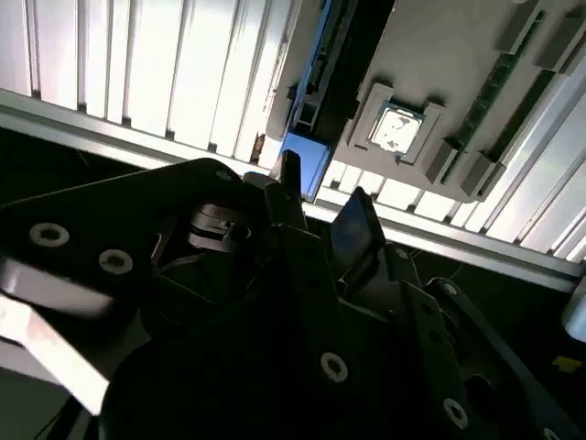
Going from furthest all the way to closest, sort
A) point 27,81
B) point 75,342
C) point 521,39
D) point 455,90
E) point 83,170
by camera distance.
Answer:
point 83,170 → point 27,81 → point 455,90 → point 521,39 → point 75,342

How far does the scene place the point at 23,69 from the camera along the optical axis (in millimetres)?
300

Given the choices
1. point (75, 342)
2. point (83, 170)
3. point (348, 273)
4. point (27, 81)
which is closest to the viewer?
point (75, 342)

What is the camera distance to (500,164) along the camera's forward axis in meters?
0.297

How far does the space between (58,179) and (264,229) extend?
1.409m

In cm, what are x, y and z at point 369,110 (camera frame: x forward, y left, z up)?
(28.9, -6.2, 8.6)

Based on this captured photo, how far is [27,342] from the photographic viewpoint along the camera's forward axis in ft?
0.226

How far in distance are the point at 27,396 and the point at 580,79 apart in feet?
5.525

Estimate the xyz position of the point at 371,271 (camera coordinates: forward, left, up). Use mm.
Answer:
(122, -27, -18)

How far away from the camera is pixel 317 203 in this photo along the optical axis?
35.3cm

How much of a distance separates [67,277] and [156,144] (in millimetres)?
291

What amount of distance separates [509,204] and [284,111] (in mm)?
232

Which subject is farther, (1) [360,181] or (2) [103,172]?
(2) [103,172]

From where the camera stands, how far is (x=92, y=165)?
1.225 meters

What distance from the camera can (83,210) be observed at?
7.5cm

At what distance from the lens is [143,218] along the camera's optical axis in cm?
8.1

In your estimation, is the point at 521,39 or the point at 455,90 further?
the point at 455,90

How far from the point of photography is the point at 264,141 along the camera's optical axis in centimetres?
32.8

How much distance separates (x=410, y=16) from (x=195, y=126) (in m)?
0.192

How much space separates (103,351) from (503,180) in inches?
14.04

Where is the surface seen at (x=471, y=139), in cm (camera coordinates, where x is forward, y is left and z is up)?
(28.0, -13.9, 6.1)

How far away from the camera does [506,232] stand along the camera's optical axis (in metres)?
0.359

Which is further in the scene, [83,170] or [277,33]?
[83,170]
